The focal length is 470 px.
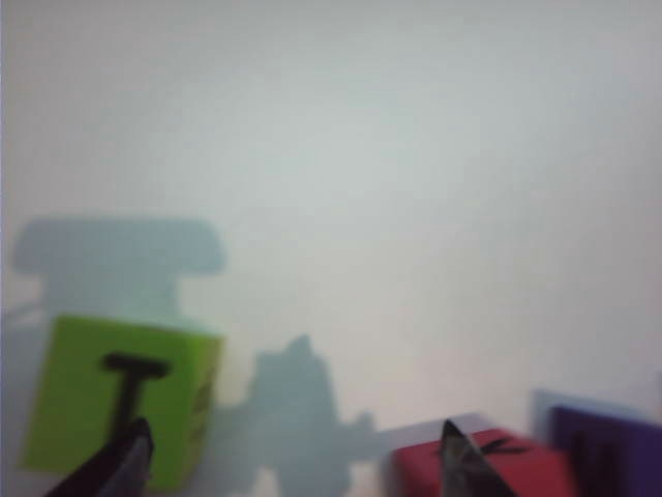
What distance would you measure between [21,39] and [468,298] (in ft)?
0.81

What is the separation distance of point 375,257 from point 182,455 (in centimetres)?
11.7

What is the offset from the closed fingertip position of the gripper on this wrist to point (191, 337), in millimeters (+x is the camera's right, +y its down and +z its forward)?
(-41, -8, 65)

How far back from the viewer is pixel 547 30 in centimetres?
25.9

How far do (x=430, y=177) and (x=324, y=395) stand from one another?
0.12 metres

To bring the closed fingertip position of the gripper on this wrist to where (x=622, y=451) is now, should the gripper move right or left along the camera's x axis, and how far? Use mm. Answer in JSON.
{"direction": "right", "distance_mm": 112}

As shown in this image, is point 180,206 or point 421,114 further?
point 421,114

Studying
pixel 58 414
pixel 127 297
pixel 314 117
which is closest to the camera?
pixel 58 414

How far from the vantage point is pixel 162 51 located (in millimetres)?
232

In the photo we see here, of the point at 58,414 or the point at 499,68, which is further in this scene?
the point at 499,68

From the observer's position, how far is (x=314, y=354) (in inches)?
8.37

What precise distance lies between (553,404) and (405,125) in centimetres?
15.1

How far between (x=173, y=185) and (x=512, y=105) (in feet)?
0.58

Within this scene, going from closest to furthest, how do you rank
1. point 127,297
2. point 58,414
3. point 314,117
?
point 58,414 → point 127,297 → point 314,117

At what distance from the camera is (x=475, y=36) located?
0.25m

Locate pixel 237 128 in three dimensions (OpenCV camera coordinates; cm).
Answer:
(-5.0, -5.9, 22.9)

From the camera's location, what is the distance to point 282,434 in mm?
205

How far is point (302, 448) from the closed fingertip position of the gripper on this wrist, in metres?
0.12

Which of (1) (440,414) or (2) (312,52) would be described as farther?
(2) (312,52)

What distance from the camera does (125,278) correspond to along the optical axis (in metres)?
0.21

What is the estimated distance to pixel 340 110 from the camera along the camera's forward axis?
23.7 centimetres

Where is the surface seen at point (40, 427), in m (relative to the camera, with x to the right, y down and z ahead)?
(-0.095, 0.056, 0.150)

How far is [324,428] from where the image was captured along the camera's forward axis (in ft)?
0.68

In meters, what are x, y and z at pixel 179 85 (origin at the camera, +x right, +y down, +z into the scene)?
(-0.078, -0.080, 0.230)

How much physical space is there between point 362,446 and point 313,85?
174 mm

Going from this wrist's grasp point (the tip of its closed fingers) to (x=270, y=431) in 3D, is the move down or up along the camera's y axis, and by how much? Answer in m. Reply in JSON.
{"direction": "down", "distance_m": 0.041}

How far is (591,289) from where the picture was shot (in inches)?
9.14
